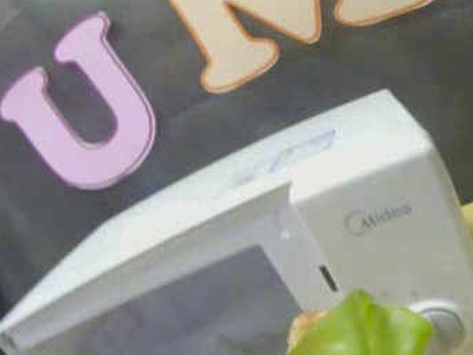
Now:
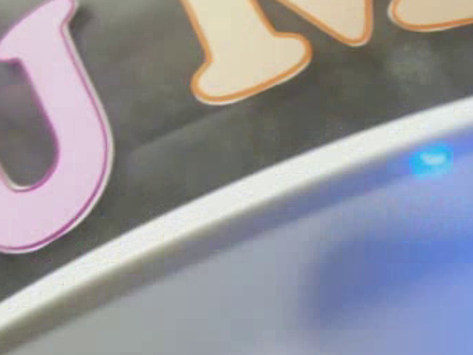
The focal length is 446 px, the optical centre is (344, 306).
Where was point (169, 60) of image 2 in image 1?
[181, 61]
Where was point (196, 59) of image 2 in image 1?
[200, 62]
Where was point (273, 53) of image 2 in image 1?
[252, 55]
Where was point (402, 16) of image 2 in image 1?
[344, 15]
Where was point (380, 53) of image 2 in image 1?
[331, 44]
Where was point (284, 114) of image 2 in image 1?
[266, 92]
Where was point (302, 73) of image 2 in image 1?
[274, 66]
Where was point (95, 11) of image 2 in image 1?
[123, 26]
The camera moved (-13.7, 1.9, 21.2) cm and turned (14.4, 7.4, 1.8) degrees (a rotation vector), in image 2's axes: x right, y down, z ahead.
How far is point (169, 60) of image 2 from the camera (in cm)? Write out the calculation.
Match in image 1: (181, 61)
Lens distortion: too large to triangulate
Estimated depth ≈ 34.1 cm
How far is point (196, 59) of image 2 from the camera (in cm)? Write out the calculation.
Match in image 1: (200, 62)
Lens distortion: too large to triangulate
Estimated depth ≈ 34.7 cm
